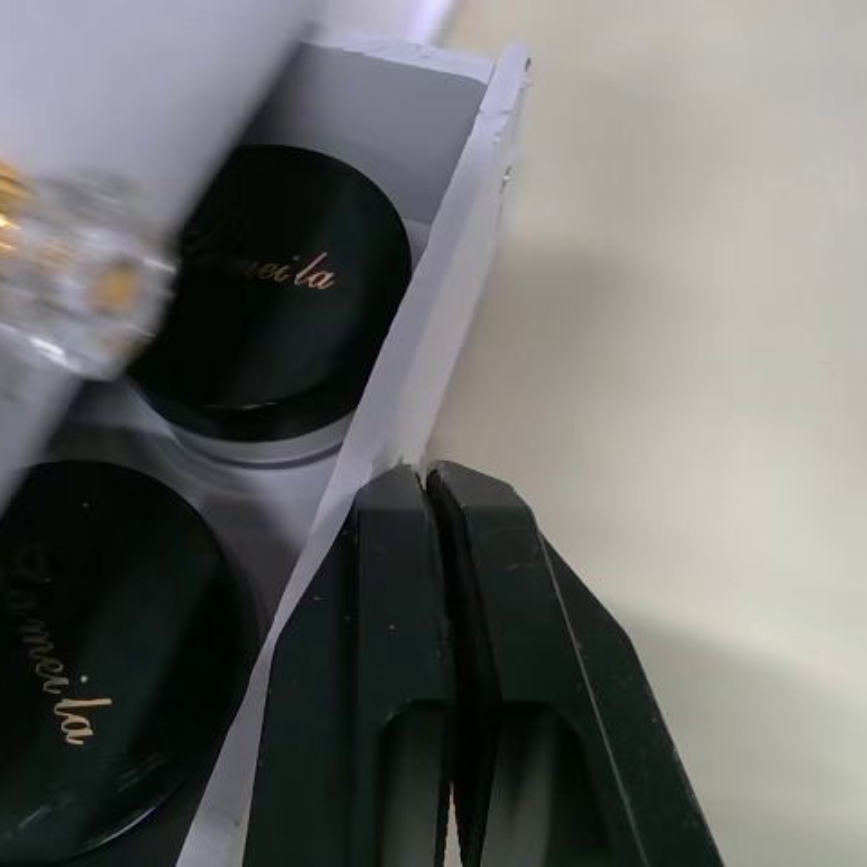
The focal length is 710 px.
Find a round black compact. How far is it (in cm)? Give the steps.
Location: (291, 284)
Endpoints: (223, 439), (335, 159)
Size in pixels = √((335 − 223)² + (439 − 159)²) = 302 px
Real size ≈ 5.2 cm
Distance from the camera = focal length × real size ÷ size in pixels = 710 × 5.2 ÷ 302 = 12.2 cm
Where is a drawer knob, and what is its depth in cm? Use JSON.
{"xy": [55, 257], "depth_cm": 6.4}
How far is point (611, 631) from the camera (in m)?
0.065
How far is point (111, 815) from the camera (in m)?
0.085
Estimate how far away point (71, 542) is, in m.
0.099
